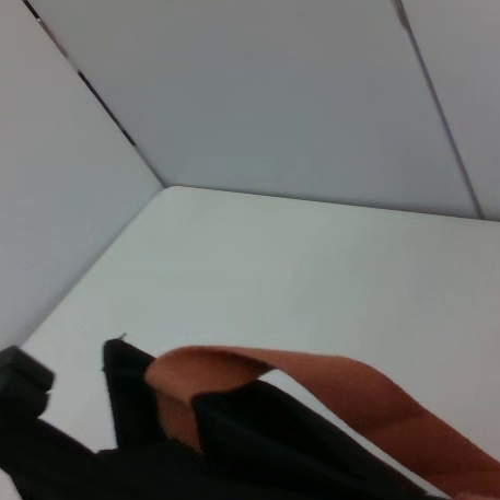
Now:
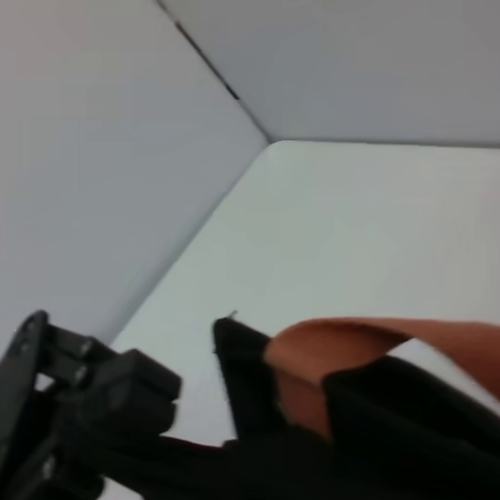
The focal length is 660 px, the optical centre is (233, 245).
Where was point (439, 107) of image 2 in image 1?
[312, 164]
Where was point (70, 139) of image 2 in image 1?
out of view
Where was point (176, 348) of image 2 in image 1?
[61, 382]
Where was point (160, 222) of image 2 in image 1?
[52, 258]
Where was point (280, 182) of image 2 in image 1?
[172, 224]
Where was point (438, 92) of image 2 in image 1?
[311, 151]
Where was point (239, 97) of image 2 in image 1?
[135, 144]
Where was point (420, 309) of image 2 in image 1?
[288, 343]
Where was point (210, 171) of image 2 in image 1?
[105, 211]
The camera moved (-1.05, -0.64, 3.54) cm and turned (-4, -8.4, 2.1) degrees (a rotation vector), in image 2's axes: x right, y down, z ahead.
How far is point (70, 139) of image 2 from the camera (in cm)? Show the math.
In image 1: out of view, so can't triangulate
Depth by eye ≈ 62.5 cm
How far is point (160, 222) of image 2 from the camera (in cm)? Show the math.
In image 1: (52, 258)
Lens distortion: small
Corrected for the turn = (52, 258) rotated by (4, 8.4, -2.1) degrees = (152, 217)
Shift in x = 152 - 160 = -8 px, too small to triangulate
Depth by eye ≈ 69.7 cm
